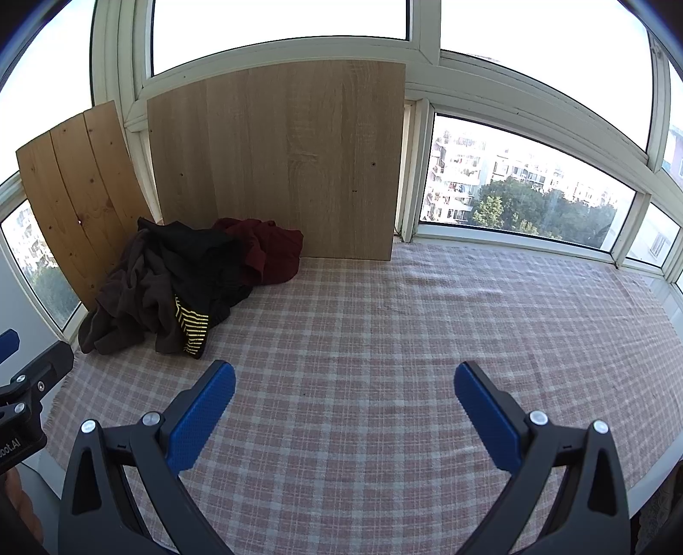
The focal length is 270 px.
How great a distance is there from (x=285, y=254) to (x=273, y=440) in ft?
1.103

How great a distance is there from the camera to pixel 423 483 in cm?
23.8

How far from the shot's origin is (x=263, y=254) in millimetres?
460

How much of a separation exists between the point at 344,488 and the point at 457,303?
38.0 cm

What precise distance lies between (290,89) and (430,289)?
1.494 ft

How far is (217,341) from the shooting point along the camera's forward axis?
0.392 m

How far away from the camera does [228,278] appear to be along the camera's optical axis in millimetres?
433

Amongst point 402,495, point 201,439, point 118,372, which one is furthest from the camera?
point 118,372

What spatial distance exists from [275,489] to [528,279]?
2.190ft

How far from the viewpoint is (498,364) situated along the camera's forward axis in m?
0.365

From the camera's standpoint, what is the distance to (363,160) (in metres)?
0.447

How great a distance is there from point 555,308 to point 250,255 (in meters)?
0.666

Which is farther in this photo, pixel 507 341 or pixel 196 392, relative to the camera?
pixel 507 341

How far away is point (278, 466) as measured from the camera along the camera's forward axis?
25.6 centimetres

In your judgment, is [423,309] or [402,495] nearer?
[402,495]

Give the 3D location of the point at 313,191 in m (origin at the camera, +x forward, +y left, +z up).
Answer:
(0.494, 0.053, 0.166)

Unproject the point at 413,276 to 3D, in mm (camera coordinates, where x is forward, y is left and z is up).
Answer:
(528, -147, 3)

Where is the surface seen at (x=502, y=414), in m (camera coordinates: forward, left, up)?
(0.067, -0.053, -0.044)

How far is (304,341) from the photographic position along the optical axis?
0.402m

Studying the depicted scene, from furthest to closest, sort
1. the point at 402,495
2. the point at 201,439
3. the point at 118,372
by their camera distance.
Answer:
the point at 118,372
the point at 402,495
the point at 201,439

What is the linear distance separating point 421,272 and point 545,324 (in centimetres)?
30.3

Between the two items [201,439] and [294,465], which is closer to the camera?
[201,439]

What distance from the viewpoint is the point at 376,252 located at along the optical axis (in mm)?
558
